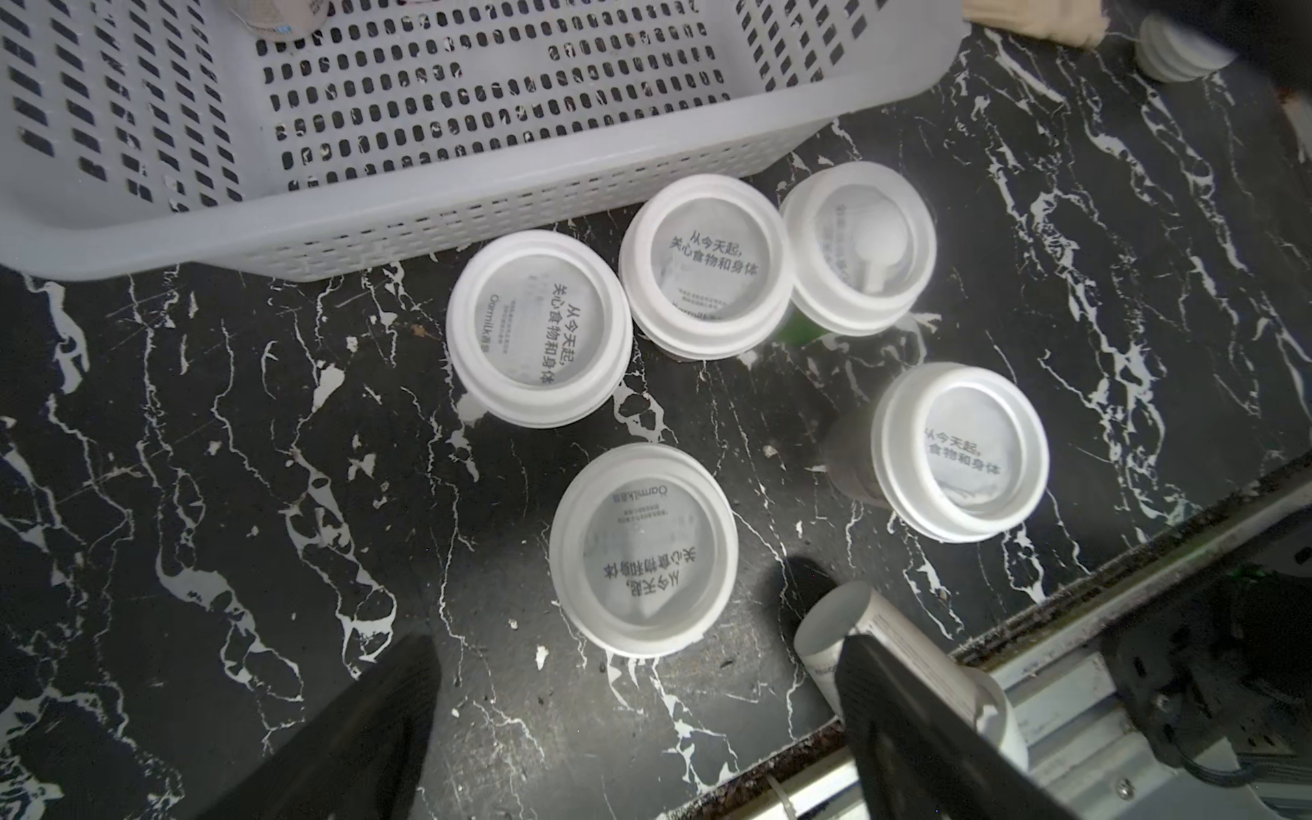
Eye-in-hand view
Before I pick it up, is the wide white printed lid located at (540, 329) wider than 10 cm?
Answer:
no
Estimate the camera's range to the white slotted basket. Measure in centimeters. Digits only.
Answer:
25.2
